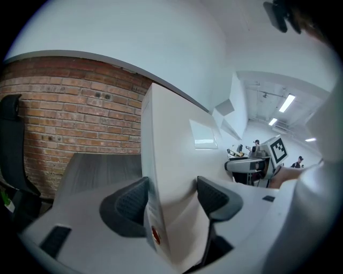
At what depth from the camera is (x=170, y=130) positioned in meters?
0.099

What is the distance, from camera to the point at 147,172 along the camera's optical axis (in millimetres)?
84

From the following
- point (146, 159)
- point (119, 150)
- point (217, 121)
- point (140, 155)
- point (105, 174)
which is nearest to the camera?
point (146, 159)

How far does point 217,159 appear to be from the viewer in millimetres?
132

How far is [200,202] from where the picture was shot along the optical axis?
0.076m

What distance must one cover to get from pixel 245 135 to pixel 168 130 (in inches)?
239.37

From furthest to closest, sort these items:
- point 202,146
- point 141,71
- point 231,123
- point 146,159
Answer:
point 231,123 > point 141,71 > point 202,146 > point 146,159

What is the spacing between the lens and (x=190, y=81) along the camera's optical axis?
64.4 centimetres

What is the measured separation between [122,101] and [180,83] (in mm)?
480

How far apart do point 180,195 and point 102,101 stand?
0.687 m

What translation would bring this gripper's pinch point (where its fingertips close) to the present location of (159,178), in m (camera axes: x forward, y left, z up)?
(-0.039, 0.019, 0.015)

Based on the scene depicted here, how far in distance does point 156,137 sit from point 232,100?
1230 mm

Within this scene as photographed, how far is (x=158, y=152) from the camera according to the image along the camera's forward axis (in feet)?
0.268

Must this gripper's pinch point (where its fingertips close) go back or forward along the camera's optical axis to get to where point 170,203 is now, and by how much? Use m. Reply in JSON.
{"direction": "back", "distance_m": 0.043}

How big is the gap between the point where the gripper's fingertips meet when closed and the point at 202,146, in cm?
5.7

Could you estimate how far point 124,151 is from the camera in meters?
0.650

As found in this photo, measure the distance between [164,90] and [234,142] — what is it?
4517mm

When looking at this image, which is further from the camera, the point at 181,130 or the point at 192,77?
the point at 192,77

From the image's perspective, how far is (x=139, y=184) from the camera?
0.210ft

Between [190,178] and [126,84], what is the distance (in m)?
0.698

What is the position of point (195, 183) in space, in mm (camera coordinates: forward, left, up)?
(93, -31, -58)

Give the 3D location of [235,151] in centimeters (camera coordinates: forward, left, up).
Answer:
(327.6, -311.5, -65.6)

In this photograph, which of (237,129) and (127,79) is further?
(237,129)

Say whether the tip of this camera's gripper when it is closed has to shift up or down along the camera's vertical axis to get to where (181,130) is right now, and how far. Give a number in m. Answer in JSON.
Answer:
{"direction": "up", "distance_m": 0.064}

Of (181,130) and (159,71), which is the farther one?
(159,71)

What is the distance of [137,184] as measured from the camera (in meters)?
0.063

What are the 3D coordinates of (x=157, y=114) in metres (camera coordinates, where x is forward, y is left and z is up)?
(0.098, 0.018, 0.030)
